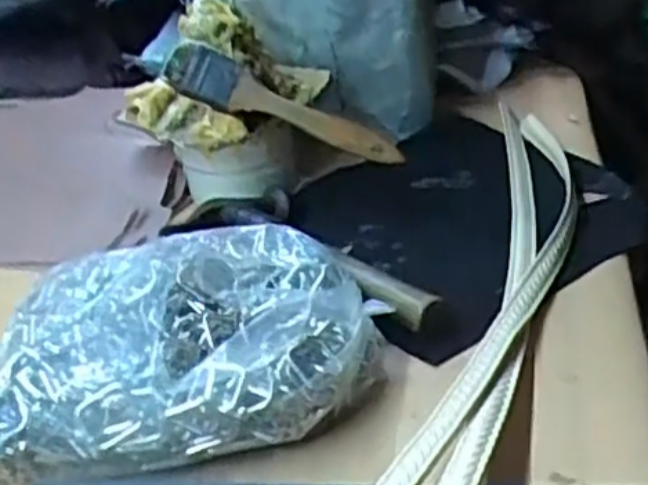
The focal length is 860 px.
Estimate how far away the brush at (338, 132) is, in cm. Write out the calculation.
Opposite edges: (172, 51), (397, 164)
Actual span across the view ≈ 18.1 cm
Span in the image = √((397 − 172)² + (164 − 51)²) = 252 px
Distance from the camera = focal length × actual span / span in the image = 860 × 18.1 / 252 = 61.8 cm
